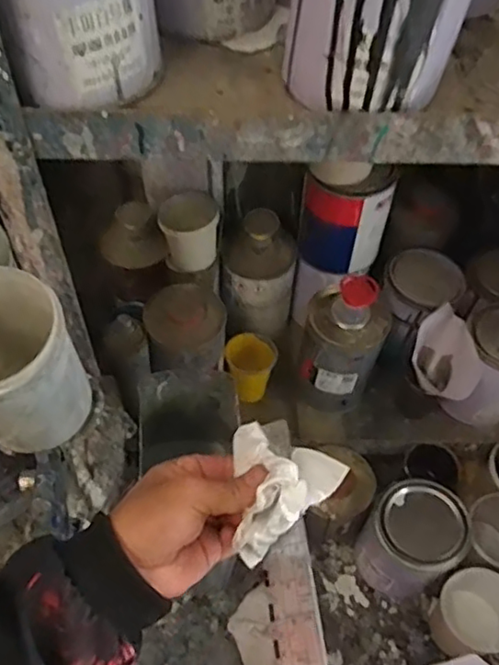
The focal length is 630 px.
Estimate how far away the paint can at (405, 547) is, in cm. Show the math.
Edge pixels: (411, 479), (411, 599)
Real span ~ 14.6 cm
Apparent span = 599 - 479 = 120 px
Distance = focal length * real span / apparent span = 630 * 14.6 / 120 = 76.7 cm
